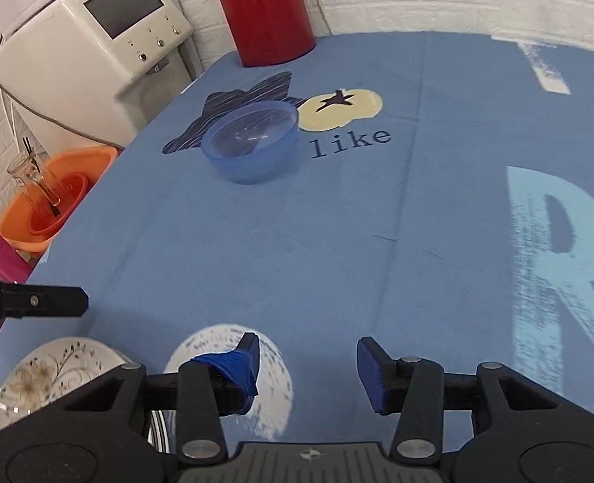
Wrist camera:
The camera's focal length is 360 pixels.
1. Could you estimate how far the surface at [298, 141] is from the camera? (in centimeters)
About 39 centimeters.
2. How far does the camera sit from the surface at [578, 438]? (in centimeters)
About 5 centimeters.
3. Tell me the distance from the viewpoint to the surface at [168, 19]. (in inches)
About 24 inches.
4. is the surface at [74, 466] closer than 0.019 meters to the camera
No.
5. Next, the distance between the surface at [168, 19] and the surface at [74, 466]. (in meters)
About 0.78 meters.
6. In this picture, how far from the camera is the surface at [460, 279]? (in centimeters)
About 24 centimeters.
